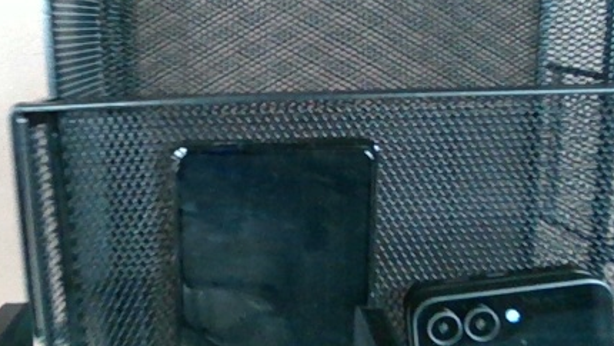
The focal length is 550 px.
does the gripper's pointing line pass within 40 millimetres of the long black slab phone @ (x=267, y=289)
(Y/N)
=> Y.
